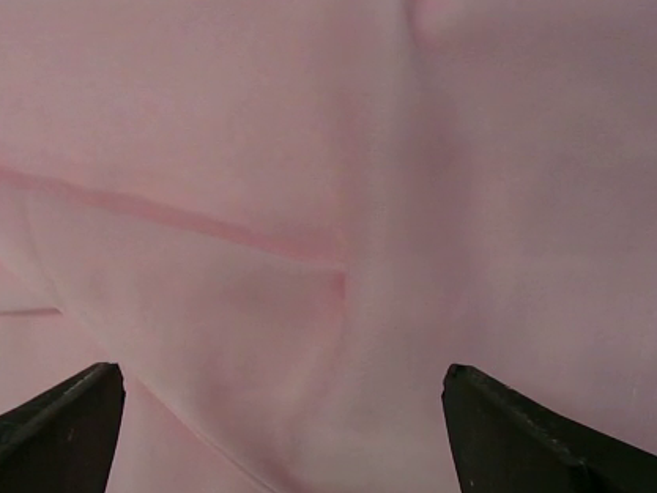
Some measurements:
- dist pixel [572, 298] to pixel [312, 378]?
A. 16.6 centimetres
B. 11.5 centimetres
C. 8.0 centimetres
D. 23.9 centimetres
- C. 8.0 centimetres
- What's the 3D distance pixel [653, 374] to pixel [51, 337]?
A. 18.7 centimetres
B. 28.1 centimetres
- A. 18.7 centimetres
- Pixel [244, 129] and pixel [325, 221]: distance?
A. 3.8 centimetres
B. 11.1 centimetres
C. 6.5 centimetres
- A. 3.8 centimetres
